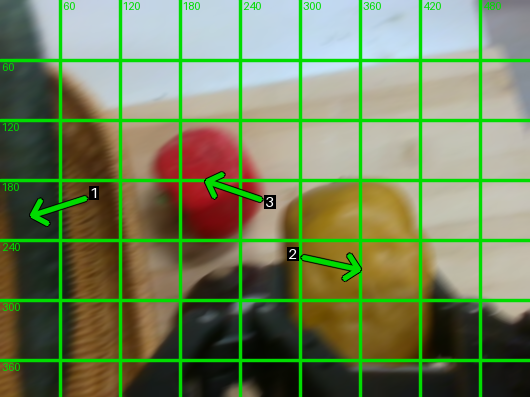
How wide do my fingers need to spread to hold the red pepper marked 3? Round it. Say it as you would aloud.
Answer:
Six centimetres
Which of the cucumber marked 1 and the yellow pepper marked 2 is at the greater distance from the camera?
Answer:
The cucumber
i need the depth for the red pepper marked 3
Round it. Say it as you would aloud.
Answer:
Thirty-two centimetres
